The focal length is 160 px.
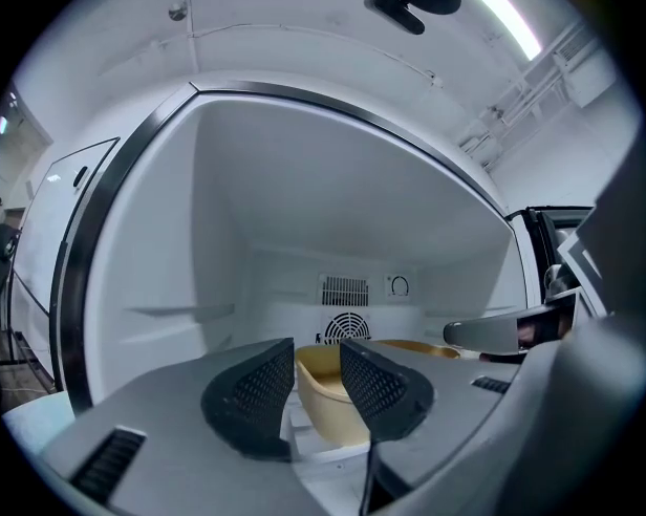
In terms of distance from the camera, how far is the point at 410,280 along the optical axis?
0.318m

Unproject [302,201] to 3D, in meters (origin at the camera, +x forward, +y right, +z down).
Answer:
(0.136, -0.018, -0.050)

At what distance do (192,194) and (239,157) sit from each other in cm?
3.9

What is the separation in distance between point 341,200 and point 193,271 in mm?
126

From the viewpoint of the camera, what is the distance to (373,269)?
11.72 inches

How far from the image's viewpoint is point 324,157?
9.2 centimetres

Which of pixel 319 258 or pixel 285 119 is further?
pixel 319 258

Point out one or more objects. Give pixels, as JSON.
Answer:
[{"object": "tan container", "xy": [329, 402]}]

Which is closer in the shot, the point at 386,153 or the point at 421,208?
the point at 386,153

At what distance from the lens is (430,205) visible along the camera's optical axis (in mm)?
125

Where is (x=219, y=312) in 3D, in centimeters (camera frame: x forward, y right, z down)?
(14.0, -10.6, 5.6)

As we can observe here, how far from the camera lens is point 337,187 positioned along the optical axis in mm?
117

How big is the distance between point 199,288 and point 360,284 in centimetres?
24.5

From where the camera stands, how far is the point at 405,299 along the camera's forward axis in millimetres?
302

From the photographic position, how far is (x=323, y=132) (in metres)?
0.076

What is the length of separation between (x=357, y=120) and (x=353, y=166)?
1.17 inches

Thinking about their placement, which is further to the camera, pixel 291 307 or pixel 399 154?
pixel 291 307

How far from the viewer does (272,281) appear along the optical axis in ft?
0.788
